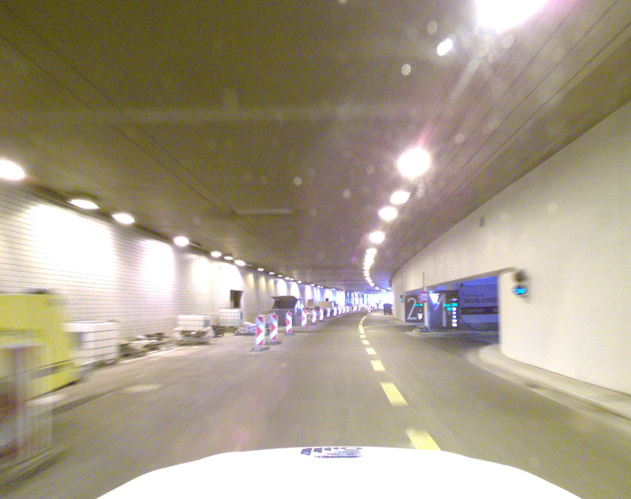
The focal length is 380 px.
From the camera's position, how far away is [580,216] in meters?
6.77

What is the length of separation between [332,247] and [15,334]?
52.5 feet

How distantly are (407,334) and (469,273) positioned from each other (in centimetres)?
685

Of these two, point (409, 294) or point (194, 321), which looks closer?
point (194, 321)

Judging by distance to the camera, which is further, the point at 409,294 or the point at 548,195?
the point at 409,294

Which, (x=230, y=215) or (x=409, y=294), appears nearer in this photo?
(x=230, y=215)

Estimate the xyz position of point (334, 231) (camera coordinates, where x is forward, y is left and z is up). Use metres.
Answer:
(15.36, -0.76, 0.66)

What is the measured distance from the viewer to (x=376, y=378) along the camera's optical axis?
7682mm

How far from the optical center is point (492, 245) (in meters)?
10.6

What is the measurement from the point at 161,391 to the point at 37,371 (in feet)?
10.8

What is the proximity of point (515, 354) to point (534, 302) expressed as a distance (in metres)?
1.59

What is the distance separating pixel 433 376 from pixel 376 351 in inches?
176

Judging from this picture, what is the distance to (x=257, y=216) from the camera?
42.5 ft

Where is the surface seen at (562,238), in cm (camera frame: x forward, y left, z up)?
(732, -479, 20)

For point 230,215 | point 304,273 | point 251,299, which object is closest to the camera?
point 230,215

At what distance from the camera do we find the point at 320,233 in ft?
51.3

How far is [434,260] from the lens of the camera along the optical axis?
17584 millimetres

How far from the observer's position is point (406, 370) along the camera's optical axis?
8.34 metres

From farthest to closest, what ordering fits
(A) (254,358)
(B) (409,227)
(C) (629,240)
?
(B) (409,227) > (A) (254,358) > (C) (629,240)

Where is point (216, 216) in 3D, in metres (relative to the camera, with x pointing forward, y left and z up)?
(12.90, 3.27, 1.02)

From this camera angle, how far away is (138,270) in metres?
14.2

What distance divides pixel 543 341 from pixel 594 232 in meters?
2.62

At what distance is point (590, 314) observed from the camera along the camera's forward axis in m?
6.37
